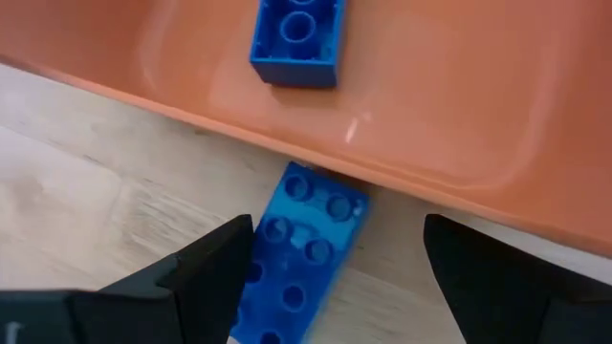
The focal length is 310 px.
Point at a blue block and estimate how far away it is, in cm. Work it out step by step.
Pixel: (298, 250)
Edge pixels: (253, 244), (332, 281)
Apparent size = sqrt((332 - 253)^2 + (281 - 244)^2) = 87 px
Actual size: about 2.8 cm
Distance from the camera = focal length * actual size / apparent size = 310 * 2.8 / 87 = 10.0 cm
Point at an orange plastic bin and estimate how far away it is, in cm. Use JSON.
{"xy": [459, 96], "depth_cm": 11.5}
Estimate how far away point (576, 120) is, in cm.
9.4
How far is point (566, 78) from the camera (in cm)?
10.4
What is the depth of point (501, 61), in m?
0.113
